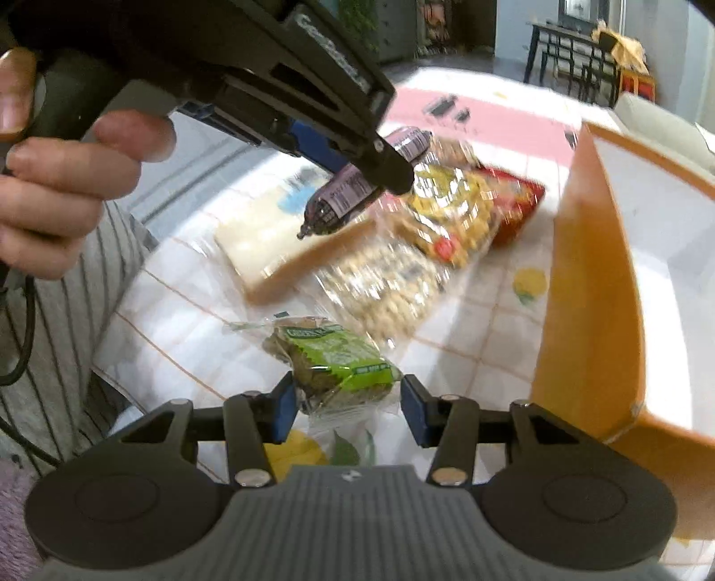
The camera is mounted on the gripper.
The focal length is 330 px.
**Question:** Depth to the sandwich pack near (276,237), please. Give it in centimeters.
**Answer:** Relative to the camera, the sandwich pack near (276,237) sits at a depth of 25.0 cm.

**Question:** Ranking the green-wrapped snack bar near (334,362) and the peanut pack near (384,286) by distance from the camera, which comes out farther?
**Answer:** In this photo, of the green-wrapped snack bar near (334,362) and the peanut pack near (384,286), the more distant one is the peanut pack.

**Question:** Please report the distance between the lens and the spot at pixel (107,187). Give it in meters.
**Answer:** Along the camera's viewing axis, the spot at pixel (107,187) is 0.086 m out.

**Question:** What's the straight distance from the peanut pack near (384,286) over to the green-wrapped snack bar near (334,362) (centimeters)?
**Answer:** Measured in 3D, the distance from the peanut pack near (384,286) to the green-wrapped snack bar near (334,362) is 10.7 cm.

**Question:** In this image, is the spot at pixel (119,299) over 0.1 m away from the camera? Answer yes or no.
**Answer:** yes

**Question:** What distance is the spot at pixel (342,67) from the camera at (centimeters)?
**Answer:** In this image, the depth of the spot at pixel (342,67) is roughly 8.2 cm.

